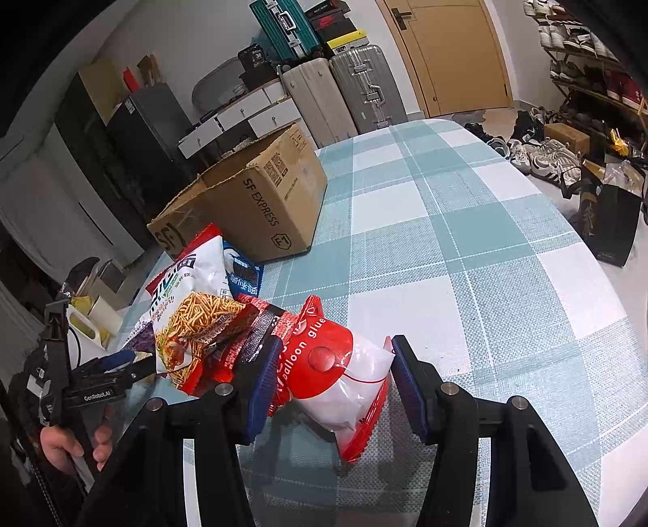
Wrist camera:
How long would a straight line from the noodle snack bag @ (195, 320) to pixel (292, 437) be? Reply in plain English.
The actual distance between the noodle snack bag @ (195, 320) and pixel (292, 437) is close to 10.3 cm.
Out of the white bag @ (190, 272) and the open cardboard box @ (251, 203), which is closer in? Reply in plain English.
Comparing the white bag @ (190, 272) and the open cardboard box @ (251, 203), the smaller distance from the camera belongs to the white bag.
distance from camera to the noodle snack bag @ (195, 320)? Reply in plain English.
The distance from the camera to the noodle snack bag @ (195, 320) is 14.2 cm.
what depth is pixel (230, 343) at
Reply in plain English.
Measured from the camera, pixel (230, 343) is 16.6 cm away.
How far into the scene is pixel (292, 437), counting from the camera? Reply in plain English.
The range from the camera to pixel (292, 437) is 14.5 cm.
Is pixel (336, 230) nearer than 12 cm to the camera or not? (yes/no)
no
